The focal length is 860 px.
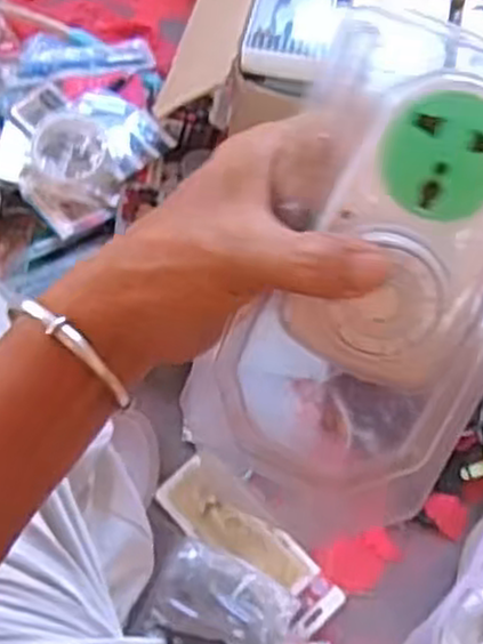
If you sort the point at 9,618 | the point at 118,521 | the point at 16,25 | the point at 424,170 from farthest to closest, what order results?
the point at 16,25, the point at 118,521, the point at 9,618, the point at 424,170

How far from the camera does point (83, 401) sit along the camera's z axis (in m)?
0.317

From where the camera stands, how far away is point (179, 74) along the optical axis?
2.925 feet

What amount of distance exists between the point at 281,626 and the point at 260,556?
78mm

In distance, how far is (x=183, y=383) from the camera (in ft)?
2.999

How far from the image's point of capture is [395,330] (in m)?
0.296

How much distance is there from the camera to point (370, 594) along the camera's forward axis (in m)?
0.891

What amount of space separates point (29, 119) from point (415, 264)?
785 mm

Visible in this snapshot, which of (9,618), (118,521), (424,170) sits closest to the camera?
(424,170)

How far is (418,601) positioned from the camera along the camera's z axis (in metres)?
0.886

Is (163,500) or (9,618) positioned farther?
(163,500)

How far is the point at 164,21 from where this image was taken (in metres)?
1.142

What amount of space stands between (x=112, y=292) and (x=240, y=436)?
24.87 inches

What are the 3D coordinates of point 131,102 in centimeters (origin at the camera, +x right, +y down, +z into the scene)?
(-13.5, -27.0, 103.8)

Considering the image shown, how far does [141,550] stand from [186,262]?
0.540 meters

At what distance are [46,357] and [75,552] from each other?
0.798 ft

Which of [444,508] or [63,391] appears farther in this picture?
[444,508]

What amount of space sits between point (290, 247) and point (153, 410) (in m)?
0.642

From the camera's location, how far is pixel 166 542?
0.897m

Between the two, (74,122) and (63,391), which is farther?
(74,122)

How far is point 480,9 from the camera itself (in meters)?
0.842

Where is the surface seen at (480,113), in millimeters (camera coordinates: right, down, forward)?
(77, -68, 283)

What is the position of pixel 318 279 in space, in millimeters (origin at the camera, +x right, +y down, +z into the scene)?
(25, -14, 282)
